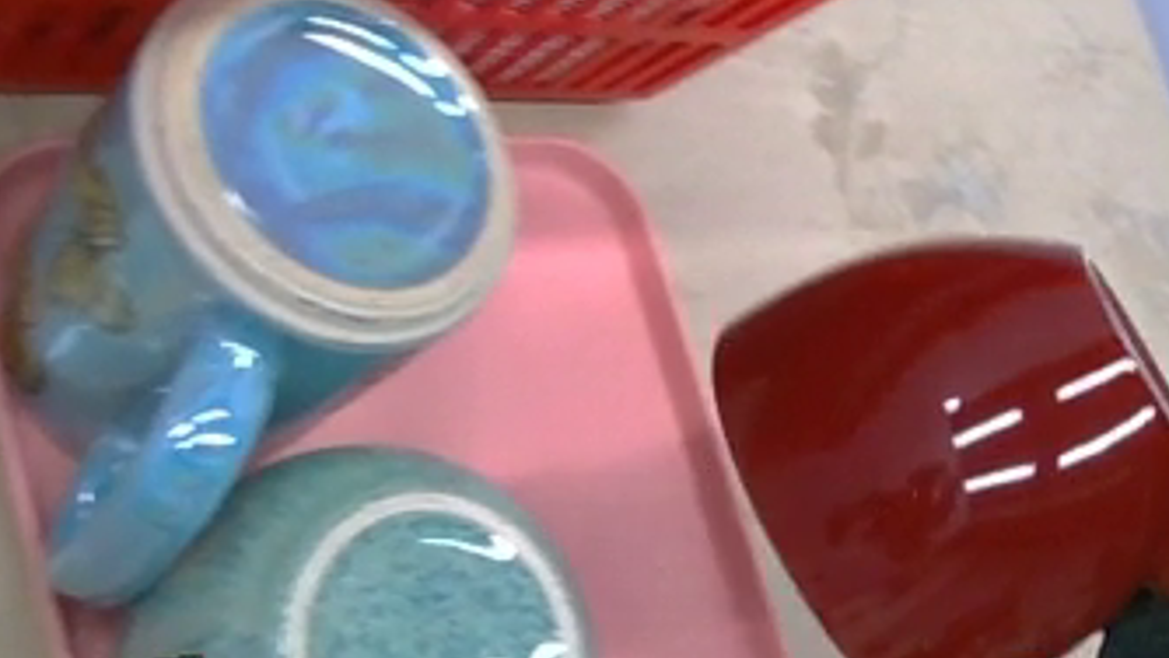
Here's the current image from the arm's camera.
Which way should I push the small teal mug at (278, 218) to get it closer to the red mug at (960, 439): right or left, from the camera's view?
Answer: Right.
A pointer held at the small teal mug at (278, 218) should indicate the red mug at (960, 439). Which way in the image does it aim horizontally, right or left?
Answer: Right.
